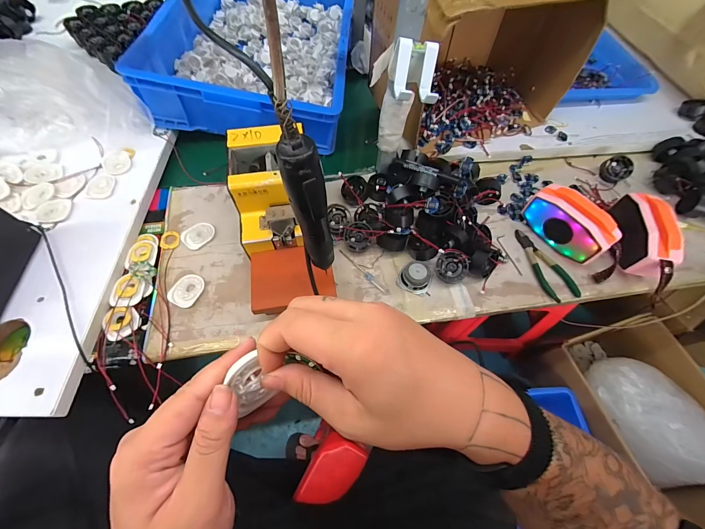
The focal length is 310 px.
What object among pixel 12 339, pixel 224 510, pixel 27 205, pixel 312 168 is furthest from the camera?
pixel 27 205

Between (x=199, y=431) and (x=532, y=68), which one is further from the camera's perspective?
(x=532, y=68)

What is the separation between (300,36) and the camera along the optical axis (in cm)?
86.7

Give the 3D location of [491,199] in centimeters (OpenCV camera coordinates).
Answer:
(28.0, -13.1, 61.7)

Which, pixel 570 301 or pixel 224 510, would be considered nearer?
pixel 224 510

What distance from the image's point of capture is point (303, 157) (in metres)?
0.271

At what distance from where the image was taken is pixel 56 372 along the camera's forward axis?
0.428 meters

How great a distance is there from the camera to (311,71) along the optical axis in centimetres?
75.7

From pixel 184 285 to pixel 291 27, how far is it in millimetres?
793

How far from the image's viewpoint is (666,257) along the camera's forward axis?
0.499 metres

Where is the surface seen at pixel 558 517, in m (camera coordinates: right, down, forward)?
(0.141, 0.173, 0.210)

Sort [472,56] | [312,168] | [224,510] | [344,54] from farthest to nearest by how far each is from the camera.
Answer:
[472,56] > [344,54] > [312,168] > [224,510]

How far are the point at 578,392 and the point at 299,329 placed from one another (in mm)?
1038

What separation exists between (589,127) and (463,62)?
1.095ft

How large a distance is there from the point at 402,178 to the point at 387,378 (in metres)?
0.498

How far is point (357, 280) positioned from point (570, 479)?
387 millimetres

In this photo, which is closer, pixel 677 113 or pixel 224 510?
pixel 224 510

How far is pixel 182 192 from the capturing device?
610 mm

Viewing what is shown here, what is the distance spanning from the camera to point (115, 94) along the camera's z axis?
576 millimetres

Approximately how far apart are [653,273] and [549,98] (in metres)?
0.416

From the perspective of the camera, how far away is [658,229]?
1.648 feet

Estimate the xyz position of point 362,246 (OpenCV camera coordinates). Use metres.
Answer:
(0.018, -0.032, 0.554)

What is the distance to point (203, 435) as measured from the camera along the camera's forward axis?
0.181 metres
